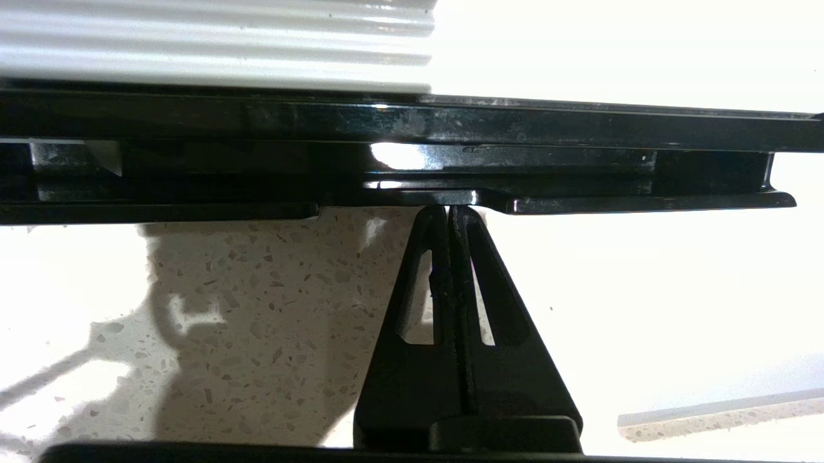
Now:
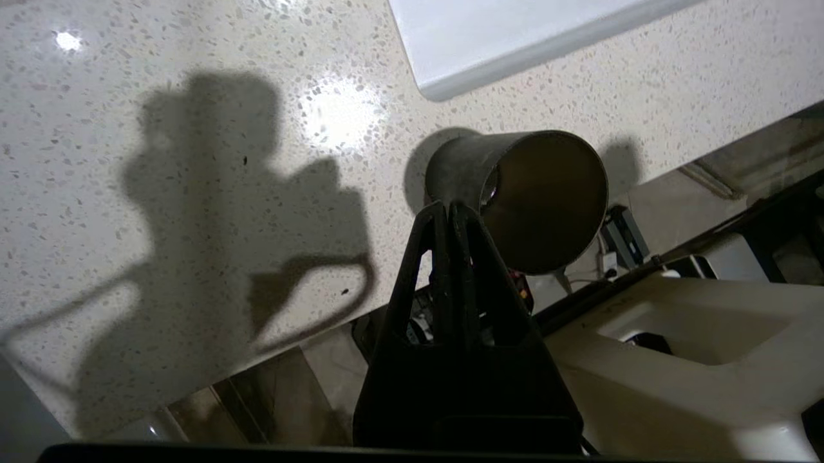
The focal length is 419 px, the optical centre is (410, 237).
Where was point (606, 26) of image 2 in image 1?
out of view
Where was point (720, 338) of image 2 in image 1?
out of view
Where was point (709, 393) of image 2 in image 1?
out of view
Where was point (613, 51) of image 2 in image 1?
out of view
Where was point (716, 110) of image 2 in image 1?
out of view
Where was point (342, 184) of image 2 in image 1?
out of view
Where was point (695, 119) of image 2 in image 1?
out of view
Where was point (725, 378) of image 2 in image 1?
out of view
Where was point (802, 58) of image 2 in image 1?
out of view
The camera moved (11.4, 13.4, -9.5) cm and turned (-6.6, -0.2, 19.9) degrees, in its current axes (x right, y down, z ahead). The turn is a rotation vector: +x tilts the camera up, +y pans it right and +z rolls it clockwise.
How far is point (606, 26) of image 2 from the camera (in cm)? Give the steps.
Match in image 1: out of view, so can't triangulate
Estimated depth ≈ 33.9 cm
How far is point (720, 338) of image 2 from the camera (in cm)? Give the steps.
Match in image 1: out of view, so can't triangulate
Estimated depth ≈ 32.9 cm
